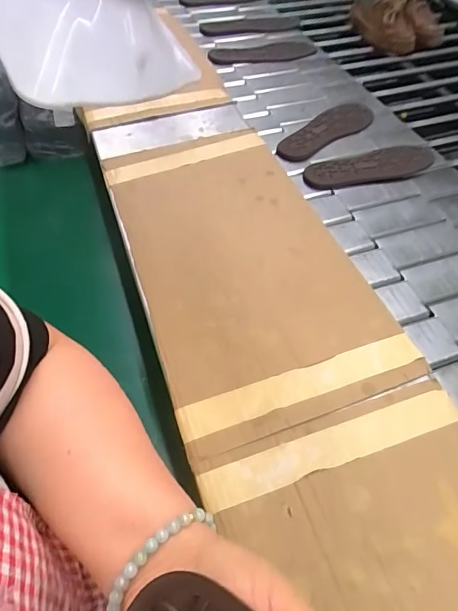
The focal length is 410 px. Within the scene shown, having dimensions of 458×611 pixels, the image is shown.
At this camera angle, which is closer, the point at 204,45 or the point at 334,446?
the point at 334,446

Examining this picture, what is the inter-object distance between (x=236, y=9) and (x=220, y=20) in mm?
109

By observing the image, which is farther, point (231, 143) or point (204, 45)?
point (204, 45)

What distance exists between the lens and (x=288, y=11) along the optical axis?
113.4 centimetres

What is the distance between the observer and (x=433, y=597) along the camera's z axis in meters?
0.285

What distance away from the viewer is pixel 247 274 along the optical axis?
1.611ft

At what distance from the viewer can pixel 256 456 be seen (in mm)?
359

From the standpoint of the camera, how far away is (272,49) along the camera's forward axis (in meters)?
0.982

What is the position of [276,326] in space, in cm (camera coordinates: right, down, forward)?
(5.2, 2.3, 44.6)

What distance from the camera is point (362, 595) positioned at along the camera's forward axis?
29.2 centimetres

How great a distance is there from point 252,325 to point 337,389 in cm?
11.4

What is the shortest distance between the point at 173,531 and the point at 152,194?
0.480 metres

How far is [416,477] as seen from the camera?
1.114 feet

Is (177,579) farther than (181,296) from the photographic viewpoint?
No

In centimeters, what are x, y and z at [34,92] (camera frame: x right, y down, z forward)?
(-13.7, -14.9, 30.2)

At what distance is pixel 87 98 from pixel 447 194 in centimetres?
55.6

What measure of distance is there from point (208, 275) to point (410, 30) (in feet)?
2.862

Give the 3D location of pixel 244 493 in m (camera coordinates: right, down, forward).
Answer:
(0.013, 0.158, 0.341)

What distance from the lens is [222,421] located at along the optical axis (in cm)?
37.9

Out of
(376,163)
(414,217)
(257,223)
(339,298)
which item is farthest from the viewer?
(376,163)

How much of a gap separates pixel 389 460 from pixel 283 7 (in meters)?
1.265

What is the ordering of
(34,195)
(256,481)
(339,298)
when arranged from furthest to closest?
(34,195)
(339,298)
(256,481)

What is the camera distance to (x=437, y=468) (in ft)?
1.127
